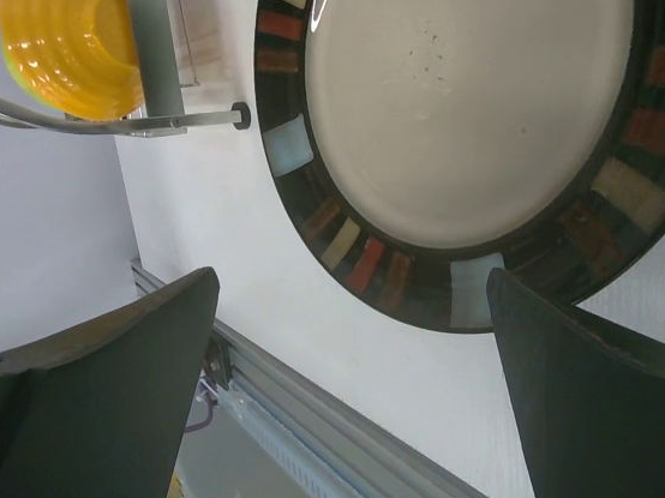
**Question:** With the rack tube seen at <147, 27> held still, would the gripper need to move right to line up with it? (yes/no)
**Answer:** no

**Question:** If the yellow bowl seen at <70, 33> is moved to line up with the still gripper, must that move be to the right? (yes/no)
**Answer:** yes

